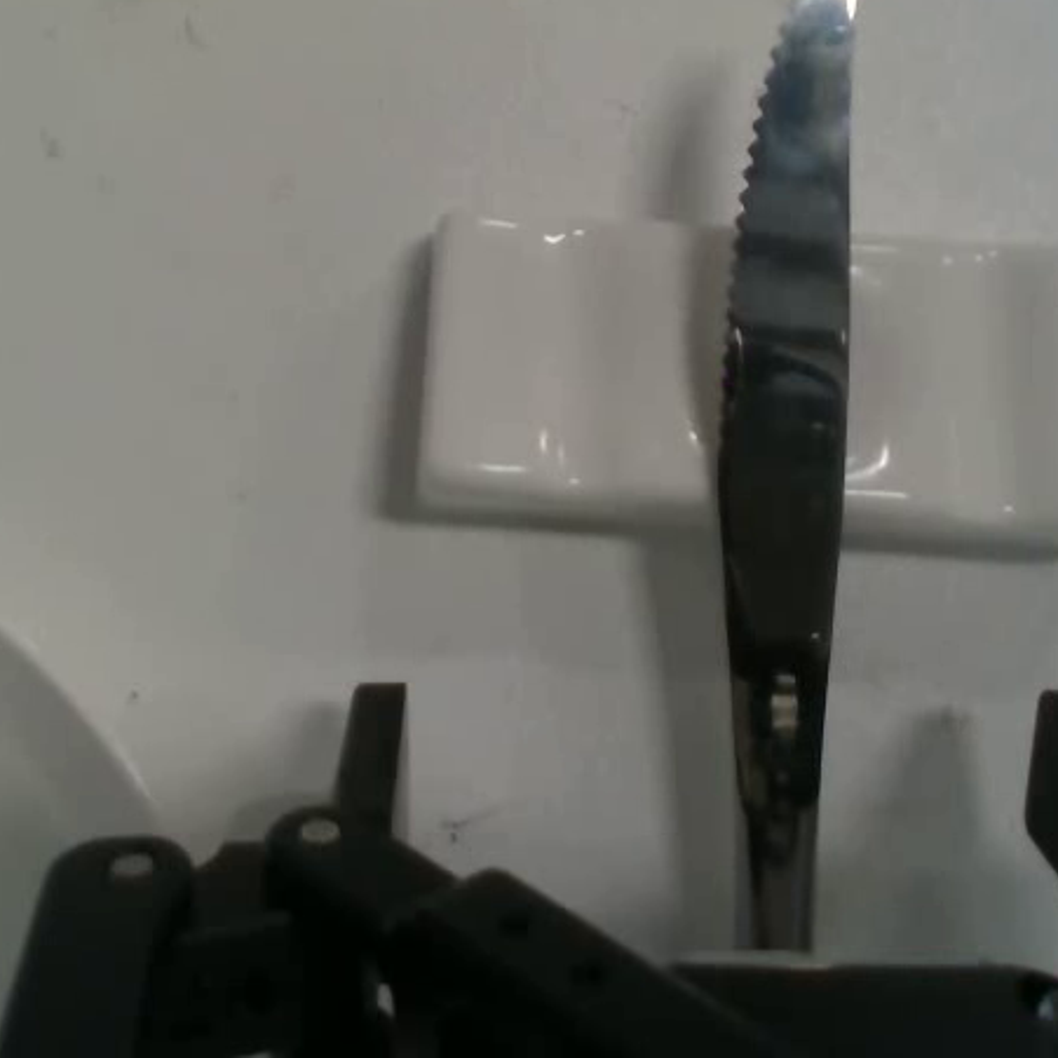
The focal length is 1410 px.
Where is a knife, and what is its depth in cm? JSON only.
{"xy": [784, 418], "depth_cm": 19.8}
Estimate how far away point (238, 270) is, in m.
0.22
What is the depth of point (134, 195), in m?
0.22
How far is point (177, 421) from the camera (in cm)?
21.4
